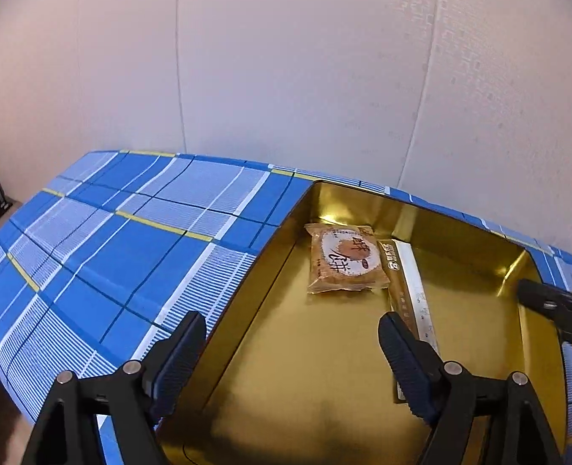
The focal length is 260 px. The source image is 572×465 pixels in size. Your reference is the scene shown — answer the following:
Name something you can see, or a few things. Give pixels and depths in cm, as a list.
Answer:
- gold tray (247,298): 17.9 cm
- round-cookie packet (347,260): 21.8 cm
- blue plaid cloth (125,252): 24.8 cm
- long brown-and-silver stick packet (408,285): 21.4 cm

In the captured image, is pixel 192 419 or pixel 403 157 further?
pixel 403 157

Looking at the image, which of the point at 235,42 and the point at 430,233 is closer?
the point at 430,233

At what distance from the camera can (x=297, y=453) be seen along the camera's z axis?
0.401 ft

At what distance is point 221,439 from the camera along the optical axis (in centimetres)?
12.6

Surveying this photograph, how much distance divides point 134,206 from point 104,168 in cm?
19.3

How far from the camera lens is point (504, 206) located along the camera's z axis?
33.0cm

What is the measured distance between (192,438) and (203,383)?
0.150ft

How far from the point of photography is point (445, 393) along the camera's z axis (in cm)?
5.7

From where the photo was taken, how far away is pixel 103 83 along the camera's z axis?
0.390m

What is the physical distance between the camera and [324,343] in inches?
7.33

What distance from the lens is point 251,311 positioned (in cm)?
19.2

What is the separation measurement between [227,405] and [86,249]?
0.246 meters

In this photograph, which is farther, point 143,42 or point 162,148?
point 162,148

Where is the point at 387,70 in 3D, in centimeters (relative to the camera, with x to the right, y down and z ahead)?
(13.5, -22.2, 28.4)

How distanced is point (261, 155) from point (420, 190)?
269mm

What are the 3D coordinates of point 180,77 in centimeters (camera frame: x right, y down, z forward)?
(-18.2, -26.8, 36.3)

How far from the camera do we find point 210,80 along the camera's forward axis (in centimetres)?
35.8
